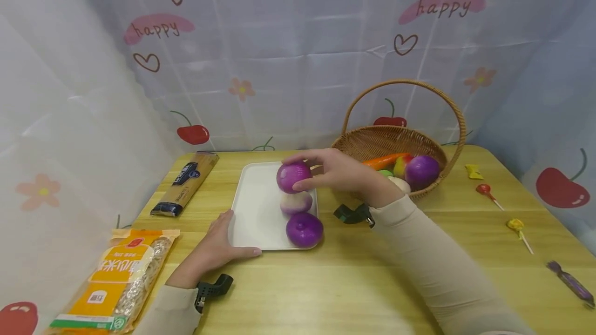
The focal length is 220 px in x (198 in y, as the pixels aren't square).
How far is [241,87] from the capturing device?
591mm

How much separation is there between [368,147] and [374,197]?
0.33 metres

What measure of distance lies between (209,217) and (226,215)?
79mm

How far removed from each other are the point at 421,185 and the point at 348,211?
230mm

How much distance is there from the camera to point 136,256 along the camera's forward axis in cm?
45.9

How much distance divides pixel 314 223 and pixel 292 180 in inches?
5.12

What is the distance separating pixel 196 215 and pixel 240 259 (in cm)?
19.5

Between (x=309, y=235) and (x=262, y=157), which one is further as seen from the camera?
(x=262, y=157)

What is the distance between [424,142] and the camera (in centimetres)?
57.7

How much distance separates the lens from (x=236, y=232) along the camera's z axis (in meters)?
0.53

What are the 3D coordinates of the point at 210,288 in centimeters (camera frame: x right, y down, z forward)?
(-15.2, 23.9, 39.6)

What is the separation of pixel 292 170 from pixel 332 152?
84 mm

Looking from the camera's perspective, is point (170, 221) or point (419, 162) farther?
point (170, 221)

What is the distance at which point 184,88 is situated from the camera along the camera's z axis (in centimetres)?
60.7

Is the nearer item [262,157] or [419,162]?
[419,162]

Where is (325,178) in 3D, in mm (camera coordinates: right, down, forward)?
(48, 20, 371)

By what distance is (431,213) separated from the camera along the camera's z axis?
21.00 inches

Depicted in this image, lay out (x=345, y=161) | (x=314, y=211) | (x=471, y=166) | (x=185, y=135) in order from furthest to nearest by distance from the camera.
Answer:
(x=185, y=135) > (x=471, y=166) > (x=314, y=211) > (x=345, y=161)

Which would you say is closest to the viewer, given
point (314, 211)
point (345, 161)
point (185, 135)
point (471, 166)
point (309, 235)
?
point (345, 161)

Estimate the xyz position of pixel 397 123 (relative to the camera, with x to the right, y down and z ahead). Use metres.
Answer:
(0.300, -0.147, 0.659)

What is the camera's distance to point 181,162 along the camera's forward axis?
713 mm

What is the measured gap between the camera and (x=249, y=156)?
2.470 feet

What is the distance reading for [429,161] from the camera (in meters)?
0.49
